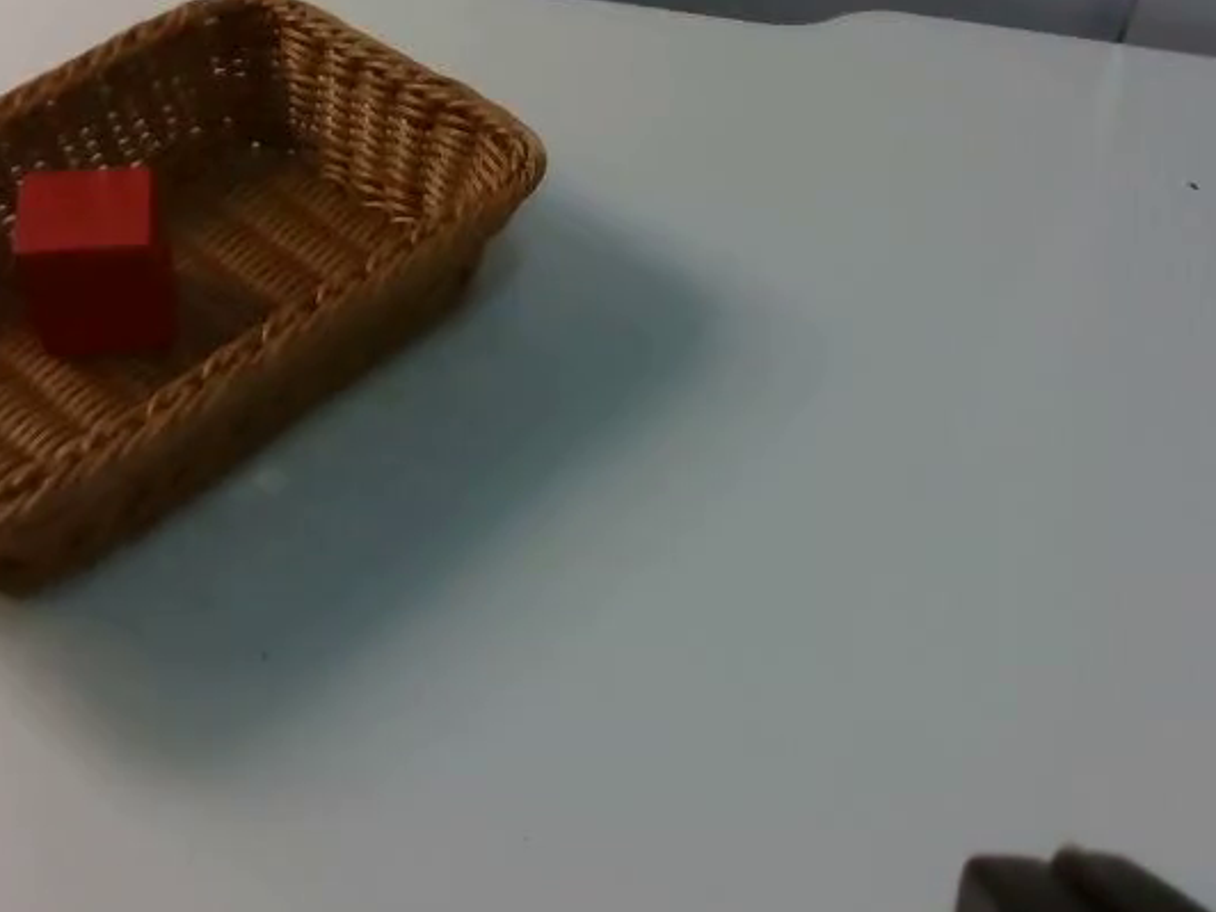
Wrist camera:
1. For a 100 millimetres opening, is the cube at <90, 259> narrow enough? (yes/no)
Yes
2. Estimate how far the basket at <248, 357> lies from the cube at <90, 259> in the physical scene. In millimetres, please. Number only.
89
